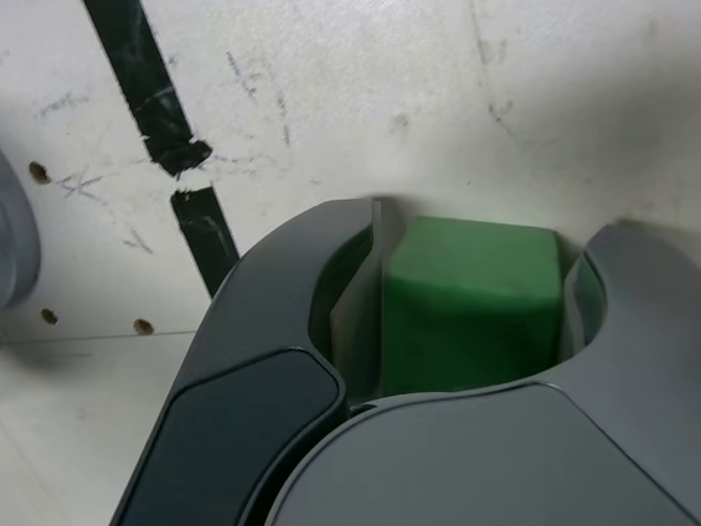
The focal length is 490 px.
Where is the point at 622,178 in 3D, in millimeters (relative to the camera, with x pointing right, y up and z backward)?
(69, 22, -120)

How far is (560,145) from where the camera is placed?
0.12 m

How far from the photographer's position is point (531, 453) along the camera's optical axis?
56 mm

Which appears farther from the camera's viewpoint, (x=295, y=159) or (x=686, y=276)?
(x=295, y=159)

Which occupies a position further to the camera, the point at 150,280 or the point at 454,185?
the point at 150,280

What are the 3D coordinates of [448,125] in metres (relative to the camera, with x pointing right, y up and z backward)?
(0.026, 0.036, -0.128)

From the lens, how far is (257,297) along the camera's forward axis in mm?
87

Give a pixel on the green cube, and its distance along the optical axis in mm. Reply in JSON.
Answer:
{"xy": [469, 300], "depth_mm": 106}

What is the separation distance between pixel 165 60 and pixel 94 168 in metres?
0.05

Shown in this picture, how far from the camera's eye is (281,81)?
13.7 centimetres

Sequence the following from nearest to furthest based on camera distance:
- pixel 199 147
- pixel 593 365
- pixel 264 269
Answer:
pixel 593 365
pixel 264 269
pixel 199 147

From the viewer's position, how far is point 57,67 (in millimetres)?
158

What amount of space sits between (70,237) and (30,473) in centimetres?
18.5

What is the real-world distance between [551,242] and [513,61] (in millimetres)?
46

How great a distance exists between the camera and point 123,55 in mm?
149

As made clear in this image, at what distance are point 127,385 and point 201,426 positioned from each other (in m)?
0.18

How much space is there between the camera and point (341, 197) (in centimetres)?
14.7

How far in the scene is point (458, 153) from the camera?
130 millimetres
